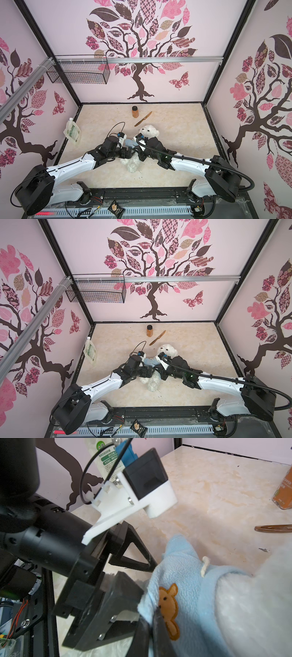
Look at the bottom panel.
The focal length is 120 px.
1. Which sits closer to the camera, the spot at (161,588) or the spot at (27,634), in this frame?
The spot at (161,588)
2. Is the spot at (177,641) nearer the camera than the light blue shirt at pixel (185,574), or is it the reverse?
The spot at (177,641)
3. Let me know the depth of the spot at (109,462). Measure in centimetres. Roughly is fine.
40 cm
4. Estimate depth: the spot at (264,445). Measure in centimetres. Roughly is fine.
38 cm
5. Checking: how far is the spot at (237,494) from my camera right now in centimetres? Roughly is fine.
32 cm
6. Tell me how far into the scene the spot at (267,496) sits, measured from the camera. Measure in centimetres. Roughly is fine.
29 cm
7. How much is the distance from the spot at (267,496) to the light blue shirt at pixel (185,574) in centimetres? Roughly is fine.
36 cm
